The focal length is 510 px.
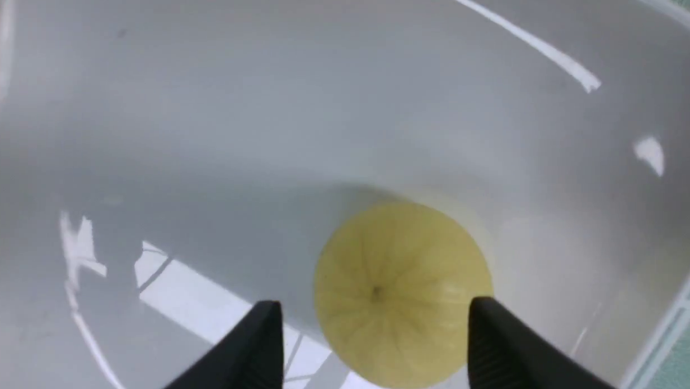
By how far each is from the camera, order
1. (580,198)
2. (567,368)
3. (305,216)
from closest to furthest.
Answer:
(567,368), (580,198), (305,216)

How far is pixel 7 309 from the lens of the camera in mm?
234

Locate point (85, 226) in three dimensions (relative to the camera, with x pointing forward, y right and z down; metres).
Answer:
(0.217, -0.111, 0.014)

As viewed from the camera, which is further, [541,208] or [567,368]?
[541,208]

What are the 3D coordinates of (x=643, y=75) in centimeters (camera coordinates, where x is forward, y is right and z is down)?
(14.6, 8.5, -3.4)

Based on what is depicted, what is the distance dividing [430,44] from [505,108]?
3.1 centimetres

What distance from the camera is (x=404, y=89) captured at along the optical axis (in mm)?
168

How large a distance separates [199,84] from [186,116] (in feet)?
0.04

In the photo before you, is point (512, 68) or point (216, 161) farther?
point (216, 161)

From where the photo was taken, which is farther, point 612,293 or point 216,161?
point 216,161

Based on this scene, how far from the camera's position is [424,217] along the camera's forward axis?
0.555 feet

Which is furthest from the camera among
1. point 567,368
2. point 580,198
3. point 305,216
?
point 305,216

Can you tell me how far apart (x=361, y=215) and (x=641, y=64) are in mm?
95

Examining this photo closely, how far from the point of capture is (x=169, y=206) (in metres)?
0.20

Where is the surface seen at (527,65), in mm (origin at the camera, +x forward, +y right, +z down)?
(155, 55, -39)

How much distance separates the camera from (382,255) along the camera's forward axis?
0.17 m

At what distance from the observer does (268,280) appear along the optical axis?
19.5cm

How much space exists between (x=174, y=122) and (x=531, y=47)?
129mm

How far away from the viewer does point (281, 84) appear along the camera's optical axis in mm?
178

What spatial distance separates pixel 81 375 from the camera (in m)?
0.23

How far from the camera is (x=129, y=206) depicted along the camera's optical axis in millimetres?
209

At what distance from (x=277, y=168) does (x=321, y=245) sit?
0.03 metres

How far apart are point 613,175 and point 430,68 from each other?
0.06 meters
